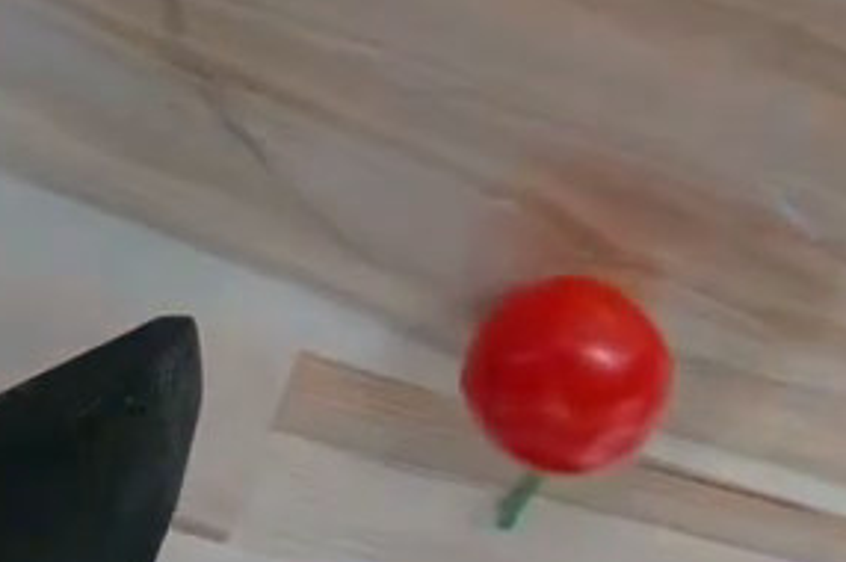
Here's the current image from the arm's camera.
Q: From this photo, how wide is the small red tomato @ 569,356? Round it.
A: about 0.02 m
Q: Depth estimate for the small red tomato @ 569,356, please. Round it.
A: about 0.11 m
